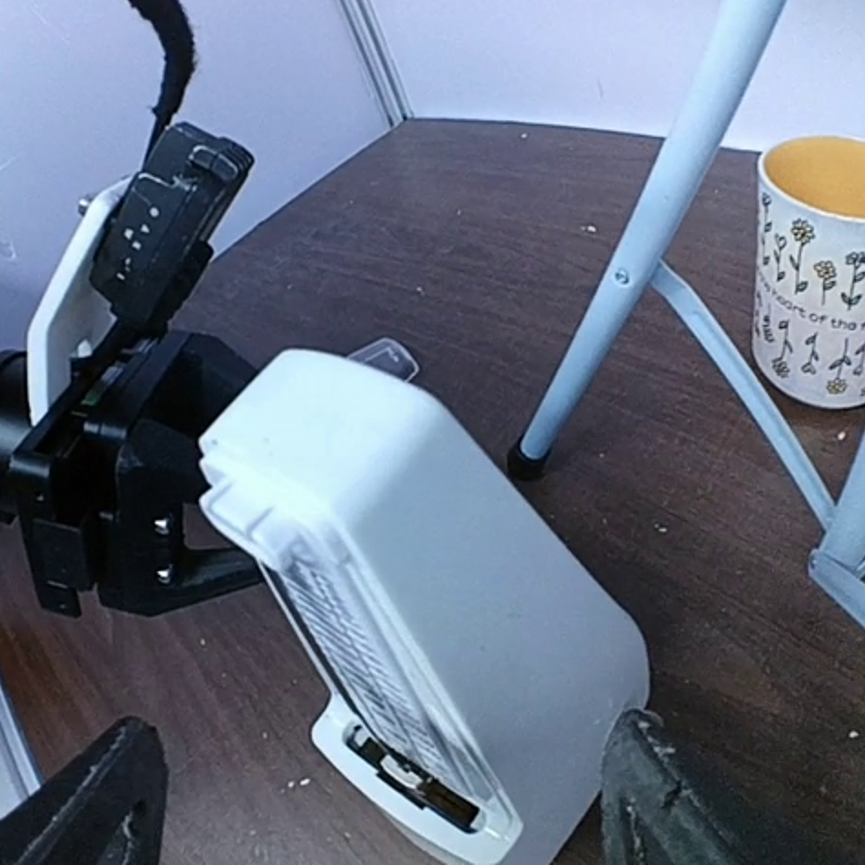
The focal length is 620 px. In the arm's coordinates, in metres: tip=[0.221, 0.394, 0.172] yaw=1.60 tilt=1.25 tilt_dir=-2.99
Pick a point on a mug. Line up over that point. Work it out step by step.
Mug: at (838, 198)
Where the gripper would land: (490, 826)
Error right in the picture ≈ 0.232 m
Error up in the picture ≈ 0.225 m
Picture right, in the arm's axes = (cos(yaw), sin(yaw)) = (cos(1.60), sin(1.60)) = (-0.029, 1.000)
Picture up, in the arm's axes = (-sin(yaw), cos(yaw)) = (-1.000, -0.029)
Move = error right * picture right + error up * picture up = 0.232 * (-0.029, 1.000) + 0.225 * (-1.000, -0.029) = (-0.232, 0.225) m
Target = tip + move = (0.221, 0.394) + (-0.232, 0.225) = (-0.011, 0.619) m
Length of the move = sqrt((-0.232)^2 + 0.225^2) = 0.323 m
Lined up to begin with (within 0.02 m)? 0.323 >= 0.02, so no
